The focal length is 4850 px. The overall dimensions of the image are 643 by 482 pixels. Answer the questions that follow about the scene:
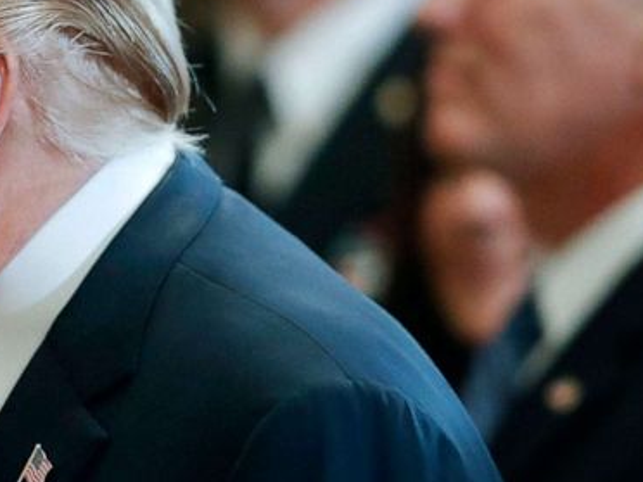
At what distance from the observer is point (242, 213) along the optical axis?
16.7 ft

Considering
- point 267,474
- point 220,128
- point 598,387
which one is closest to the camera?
point 267,474

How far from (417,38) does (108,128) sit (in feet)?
16.0

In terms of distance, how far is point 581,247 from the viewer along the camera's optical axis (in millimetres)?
7125

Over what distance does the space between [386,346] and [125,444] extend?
0.97 feet

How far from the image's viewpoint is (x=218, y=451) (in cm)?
448

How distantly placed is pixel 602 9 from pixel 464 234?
1471 mm

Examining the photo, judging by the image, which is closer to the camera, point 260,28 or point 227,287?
point 227,287

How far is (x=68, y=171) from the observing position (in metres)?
4.94

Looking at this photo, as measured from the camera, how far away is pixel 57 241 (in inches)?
193

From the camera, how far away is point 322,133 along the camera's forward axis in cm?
985

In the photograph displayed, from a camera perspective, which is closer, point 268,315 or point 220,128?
point 268,315

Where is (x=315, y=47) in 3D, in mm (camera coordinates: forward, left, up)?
(10464, 13, 418)

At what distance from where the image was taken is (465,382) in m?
8.66

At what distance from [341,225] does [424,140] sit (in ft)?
1.99

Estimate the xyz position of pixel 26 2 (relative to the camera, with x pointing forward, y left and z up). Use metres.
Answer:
(4.84, 0.29, 0.24)

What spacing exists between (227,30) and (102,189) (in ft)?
19.8

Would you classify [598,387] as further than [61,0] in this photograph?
Yes

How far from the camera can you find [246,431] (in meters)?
4.46

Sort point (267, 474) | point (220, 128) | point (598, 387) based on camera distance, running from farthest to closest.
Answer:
point (220, 128), point (598, 387), point (267, 474)

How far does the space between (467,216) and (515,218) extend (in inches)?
5.8

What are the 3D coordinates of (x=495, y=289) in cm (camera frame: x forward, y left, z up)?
(879, -31, -9)

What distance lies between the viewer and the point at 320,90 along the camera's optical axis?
407 inches
